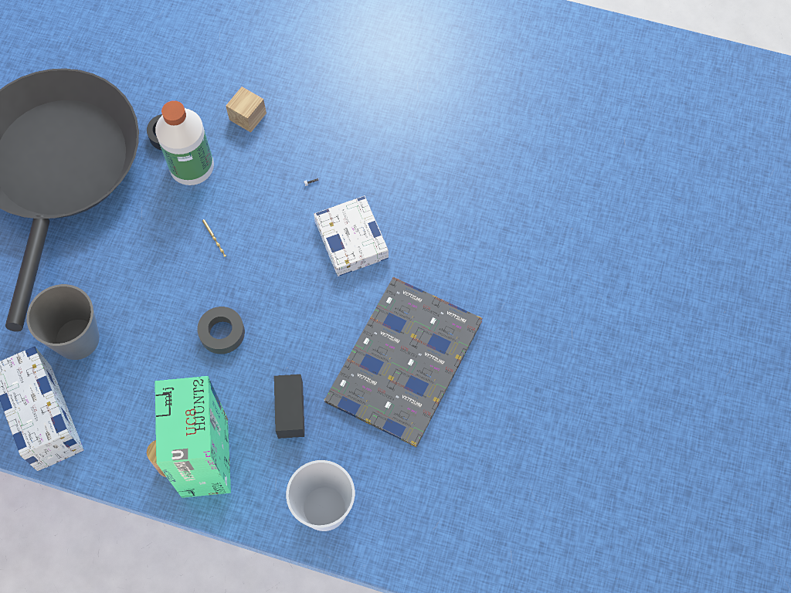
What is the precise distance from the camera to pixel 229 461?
4.958 feet

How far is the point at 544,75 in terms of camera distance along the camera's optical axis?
5.713ft

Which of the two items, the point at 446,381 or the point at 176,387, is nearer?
the point at 176,387

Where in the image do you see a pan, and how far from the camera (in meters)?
(59, 156), 1.691 meters

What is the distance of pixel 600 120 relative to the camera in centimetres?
171.1

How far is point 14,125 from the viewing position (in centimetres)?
171.1

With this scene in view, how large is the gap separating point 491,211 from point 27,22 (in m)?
0.756

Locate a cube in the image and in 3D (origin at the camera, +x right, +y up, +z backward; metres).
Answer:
[246, 109], at (-0.210, 0.264, -1.678)

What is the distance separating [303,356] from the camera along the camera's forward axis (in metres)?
1.573

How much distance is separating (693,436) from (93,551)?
3.946 ft

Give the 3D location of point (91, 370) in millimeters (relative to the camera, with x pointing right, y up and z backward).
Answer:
(-400, -97, -1568)

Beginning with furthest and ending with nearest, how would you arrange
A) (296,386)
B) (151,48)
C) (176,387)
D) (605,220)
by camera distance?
(151,48) > (605,220) > (296,386) > (176,387)

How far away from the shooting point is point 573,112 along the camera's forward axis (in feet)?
5.631

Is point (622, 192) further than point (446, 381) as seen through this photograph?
Yes

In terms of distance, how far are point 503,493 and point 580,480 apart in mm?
99

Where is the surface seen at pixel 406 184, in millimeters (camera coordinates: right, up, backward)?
(16, 158, -1673)

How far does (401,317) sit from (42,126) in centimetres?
59.5

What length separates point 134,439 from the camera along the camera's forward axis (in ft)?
5.022

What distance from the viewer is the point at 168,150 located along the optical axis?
159.1 cm
